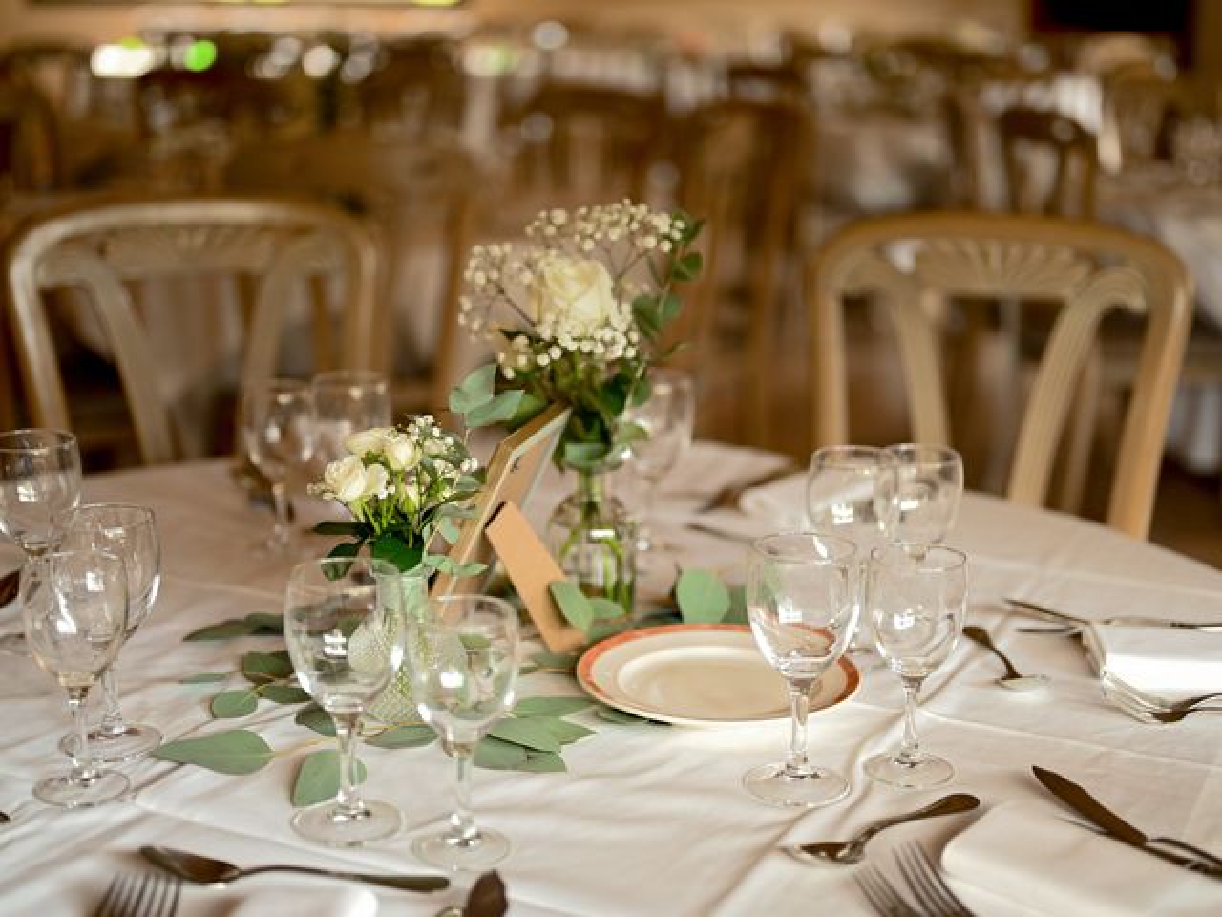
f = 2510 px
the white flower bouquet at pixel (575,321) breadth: 0.2 m
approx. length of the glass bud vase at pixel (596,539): 0.1 m
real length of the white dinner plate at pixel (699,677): 0.2 m
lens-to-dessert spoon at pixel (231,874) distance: 1.4 m
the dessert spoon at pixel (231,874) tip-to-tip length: 0.2 m
